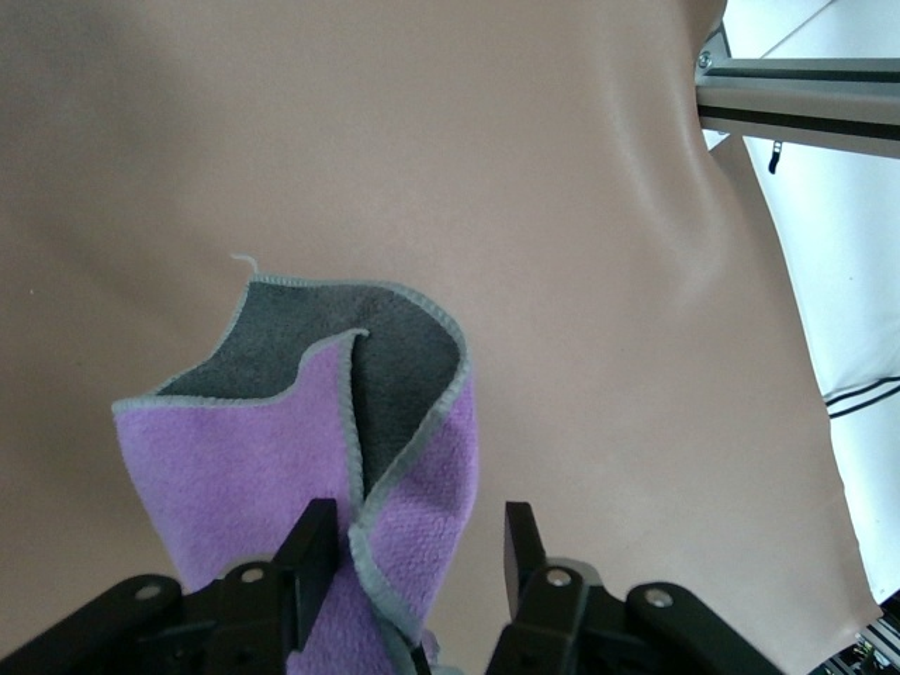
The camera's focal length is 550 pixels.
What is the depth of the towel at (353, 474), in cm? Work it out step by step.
Real size ~ 10.4 cm
Opposite edges: (131, 474), (476, 474)
Apparent size = 476 - 131 = 345 px
Distance from the camera = focal length * real size / apparent size = 550 * 10.4 / 345 = 16.6 cm
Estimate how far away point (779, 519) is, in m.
0.775
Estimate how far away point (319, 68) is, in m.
0.331
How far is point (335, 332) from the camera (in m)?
0.171
